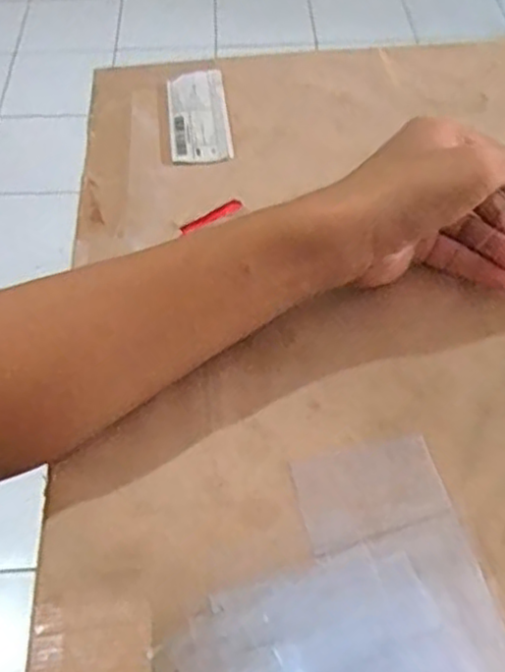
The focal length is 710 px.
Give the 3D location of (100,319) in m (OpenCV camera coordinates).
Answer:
(-0.066, -0.007, 0.306)

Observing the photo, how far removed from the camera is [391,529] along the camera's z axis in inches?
11.99

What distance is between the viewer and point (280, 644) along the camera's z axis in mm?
279

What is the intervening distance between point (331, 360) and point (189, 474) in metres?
0.094

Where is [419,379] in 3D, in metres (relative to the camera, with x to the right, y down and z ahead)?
(0.081, 0.021, 0.347)

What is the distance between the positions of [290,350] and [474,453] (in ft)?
0.326

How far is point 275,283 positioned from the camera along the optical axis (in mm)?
321

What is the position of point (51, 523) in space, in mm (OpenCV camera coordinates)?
(-88, 82, 315)

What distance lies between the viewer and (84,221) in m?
0.420

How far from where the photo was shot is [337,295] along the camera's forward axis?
1.211 feet

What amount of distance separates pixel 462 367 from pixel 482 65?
0.275 metres

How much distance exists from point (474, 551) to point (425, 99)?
12.45 inches

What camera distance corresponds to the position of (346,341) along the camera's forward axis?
36.5cm

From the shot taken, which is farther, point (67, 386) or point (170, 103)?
point (170, 103)

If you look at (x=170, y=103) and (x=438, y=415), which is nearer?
(x=438, y=415)

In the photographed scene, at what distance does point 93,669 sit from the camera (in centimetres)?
27.8

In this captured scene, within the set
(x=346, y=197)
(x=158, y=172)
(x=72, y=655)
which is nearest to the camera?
(x=72, y=655)

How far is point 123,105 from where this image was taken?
49.0 centimetres

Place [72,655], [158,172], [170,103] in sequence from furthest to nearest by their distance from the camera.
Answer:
[170,103] > [158,172] > [72,655]

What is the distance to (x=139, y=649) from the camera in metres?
0.281

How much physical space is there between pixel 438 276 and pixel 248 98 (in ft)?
0.688

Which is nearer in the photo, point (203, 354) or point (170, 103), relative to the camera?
point (203, 354)

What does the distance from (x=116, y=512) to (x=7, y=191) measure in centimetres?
186.0
